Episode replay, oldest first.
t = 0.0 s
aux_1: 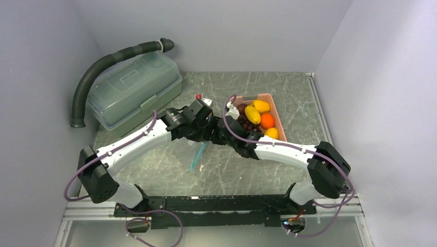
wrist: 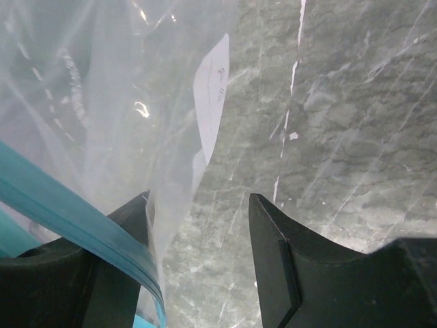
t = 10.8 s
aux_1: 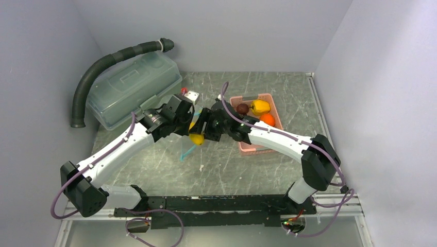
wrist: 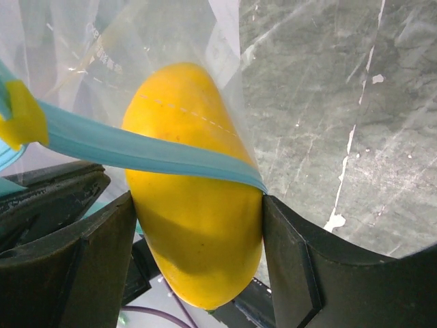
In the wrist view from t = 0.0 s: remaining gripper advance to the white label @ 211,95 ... 16.9 centimetres
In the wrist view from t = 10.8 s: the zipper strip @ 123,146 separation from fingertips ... 5.8 centimetres
